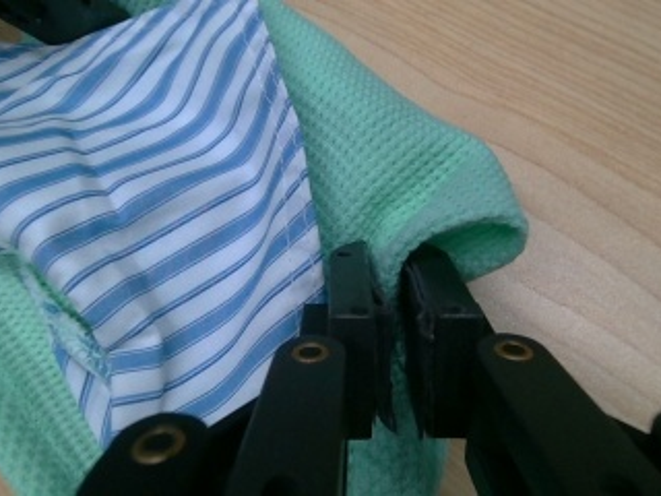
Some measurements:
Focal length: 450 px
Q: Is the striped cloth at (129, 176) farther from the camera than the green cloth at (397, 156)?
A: yes
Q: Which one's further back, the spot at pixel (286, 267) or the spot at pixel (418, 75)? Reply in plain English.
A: Between the spot at pixel (286, 267) and the spot at pixel (418, 75), the more distant from the lens is the spot at pixel (418, 75).
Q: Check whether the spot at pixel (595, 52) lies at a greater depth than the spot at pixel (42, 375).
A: yes
